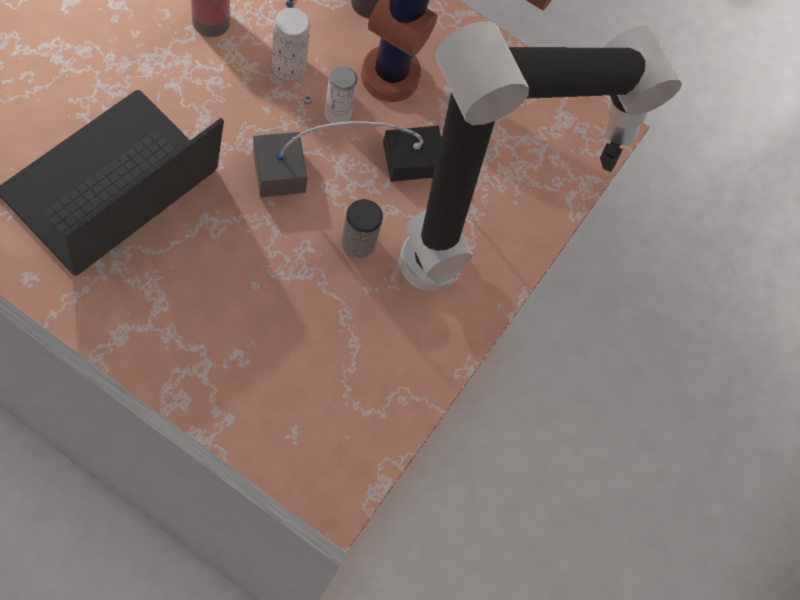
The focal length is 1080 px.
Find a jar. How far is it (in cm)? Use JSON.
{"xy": [290, 43], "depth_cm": 202.4}
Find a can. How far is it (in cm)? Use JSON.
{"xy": [361, 228], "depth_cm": 191.4}
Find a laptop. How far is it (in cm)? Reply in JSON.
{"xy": [103, 174], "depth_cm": 200.4}
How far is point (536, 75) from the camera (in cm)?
144.0
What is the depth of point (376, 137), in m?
2.126
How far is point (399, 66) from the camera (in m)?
2.084
